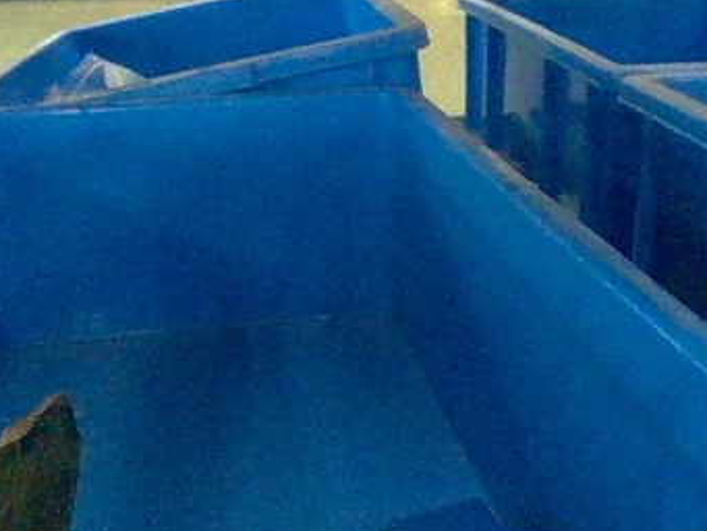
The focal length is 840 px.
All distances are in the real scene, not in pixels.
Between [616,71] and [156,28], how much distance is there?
0.55 m

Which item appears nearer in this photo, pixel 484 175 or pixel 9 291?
pixel 484 175

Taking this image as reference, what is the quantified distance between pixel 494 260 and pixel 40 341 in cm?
32.5

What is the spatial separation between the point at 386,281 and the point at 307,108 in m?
0.12

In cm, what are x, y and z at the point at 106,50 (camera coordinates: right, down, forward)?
(-27.8, -24.2, 93.5)

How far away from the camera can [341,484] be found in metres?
0.41

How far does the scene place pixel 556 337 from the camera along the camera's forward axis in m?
0.31

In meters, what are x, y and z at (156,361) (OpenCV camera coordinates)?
(-0.122, 0.060, 0.519)

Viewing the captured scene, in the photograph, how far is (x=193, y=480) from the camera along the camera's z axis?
0.42 meters

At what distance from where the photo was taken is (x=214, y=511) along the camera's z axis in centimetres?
40.3

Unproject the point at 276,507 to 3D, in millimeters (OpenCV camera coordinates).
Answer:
(-37, 116, 404)

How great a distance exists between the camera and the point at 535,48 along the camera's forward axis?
69.3 centimetres

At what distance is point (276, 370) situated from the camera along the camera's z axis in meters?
0.51

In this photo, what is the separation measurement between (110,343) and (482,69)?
1.704 ft

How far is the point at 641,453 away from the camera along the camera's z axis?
25.3 cm

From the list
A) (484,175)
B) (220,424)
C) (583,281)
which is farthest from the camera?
(220,424)

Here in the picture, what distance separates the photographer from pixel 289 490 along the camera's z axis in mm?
412

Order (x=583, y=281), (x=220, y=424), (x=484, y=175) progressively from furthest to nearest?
(x=220, y=424) > (x=484, y=175) > (x=583, y=281)

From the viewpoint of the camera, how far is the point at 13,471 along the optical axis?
0.09 metres

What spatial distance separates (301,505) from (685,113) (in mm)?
285

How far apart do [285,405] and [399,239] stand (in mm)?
127

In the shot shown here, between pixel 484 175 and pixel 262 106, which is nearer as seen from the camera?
pixel 484 175
